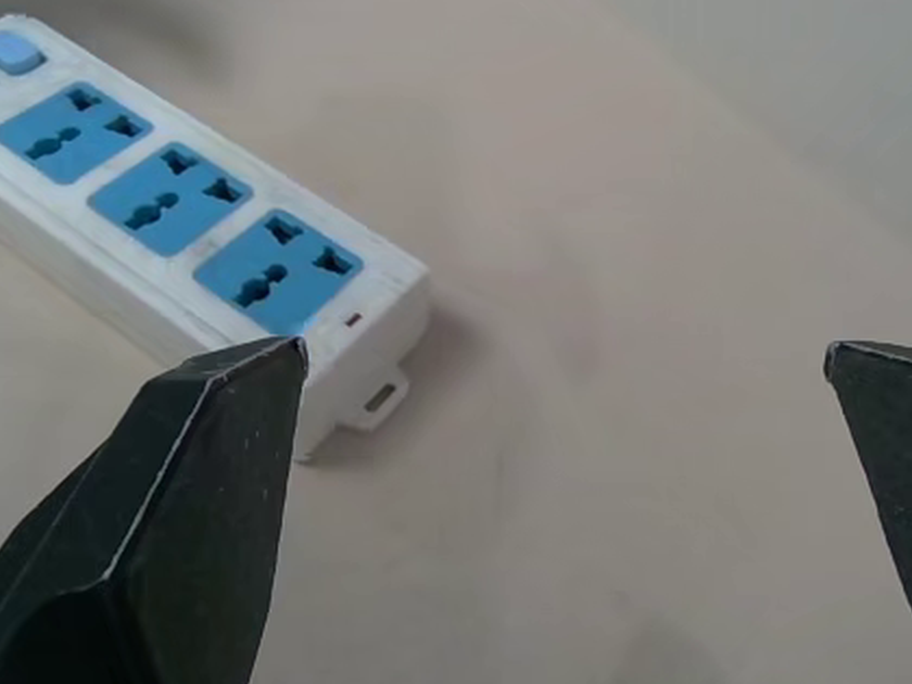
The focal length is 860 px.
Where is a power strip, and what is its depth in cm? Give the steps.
Position in the image: (187, 239)
Edges: (91, 309), (212, 131)
Size in pixels = sqrt((212 - 91)^2 + (309 - 131)^2) = 215 px
Real size ≈ 6.4 cm
Distance from the camera = focal length * real size / size in pixels = 860 * 6.4 / 215 = 25.6 cm
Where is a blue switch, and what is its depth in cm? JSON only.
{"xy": [3, 48], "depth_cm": 27.1}
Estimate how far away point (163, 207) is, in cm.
24.9
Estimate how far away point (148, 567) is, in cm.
6.1
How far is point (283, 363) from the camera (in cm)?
9.7
